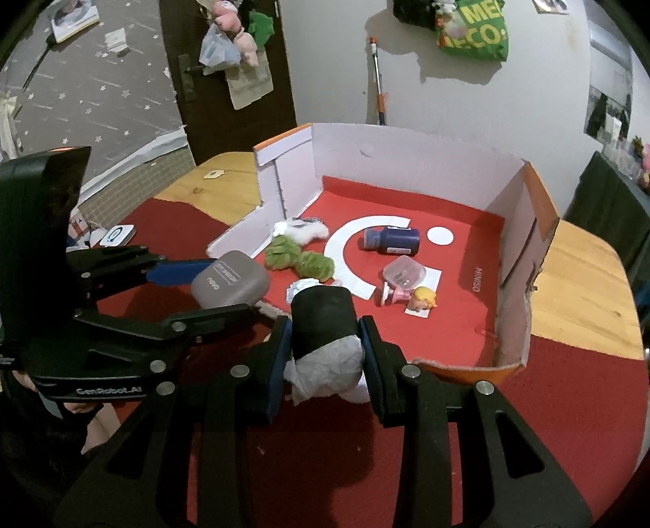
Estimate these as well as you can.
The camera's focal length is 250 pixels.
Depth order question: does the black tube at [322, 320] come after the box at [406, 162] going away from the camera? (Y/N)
N.
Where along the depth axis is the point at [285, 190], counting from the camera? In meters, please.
0.282 meters.
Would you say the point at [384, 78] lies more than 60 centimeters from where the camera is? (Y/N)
Y.
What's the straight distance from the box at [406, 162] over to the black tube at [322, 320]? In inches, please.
9.0 inches.
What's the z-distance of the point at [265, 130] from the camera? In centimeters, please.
132.3 centimeters.
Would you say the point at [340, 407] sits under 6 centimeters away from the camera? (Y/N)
N.
